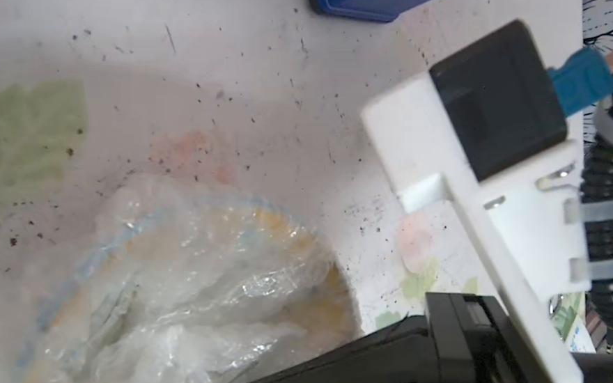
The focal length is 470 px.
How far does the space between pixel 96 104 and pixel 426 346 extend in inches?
5.21

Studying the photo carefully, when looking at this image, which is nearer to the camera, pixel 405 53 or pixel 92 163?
pixel 92 163

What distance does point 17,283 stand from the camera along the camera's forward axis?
0.151m

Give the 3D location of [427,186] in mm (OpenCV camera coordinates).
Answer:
(30, -1, 117)

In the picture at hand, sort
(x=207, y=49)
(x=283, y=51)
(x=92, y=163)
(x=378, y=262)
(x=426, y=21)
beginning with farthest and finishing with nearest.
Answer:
(x=426, y=21)
(x=378, y=262)
(x=283, y=51)
(x=207, y=49)
(x=92, y=163)

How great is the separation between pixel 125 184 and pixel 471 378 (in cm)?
12.8

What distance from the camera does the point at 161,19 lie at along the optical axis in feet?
0.594

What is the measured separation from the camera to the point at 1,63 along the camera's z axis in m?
0.149

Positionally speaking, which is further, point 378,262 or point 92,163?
point 378,262

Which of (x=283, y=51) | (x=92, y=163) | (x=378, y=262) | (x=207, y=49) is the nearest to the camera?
(x=92, y=163)

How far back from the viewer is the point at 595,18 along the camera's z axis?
52.6cm

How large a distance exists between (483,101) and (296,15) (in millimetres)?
130

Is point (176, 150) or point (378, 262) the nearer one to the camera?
point (176, 150)

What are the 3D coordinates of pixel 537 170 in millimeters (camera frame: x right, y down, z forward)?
(58, -5, 115)

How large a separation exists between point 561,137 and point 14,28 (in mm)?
159

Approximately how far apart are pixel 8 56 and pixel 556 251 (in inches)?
6.58

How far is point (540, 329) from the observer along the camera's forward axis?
0.111 m

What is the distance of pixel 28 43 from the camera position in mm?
153

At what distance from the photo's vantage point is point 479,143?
4.54 inches

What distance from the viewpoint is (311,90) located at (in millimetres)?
230

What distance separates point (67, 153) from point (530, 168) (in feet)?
0.466

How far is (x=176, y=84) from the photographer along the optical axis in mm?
185

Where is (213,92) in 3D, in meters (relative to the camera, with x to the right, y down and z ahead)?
(-0.037, -0.036, 0.195)
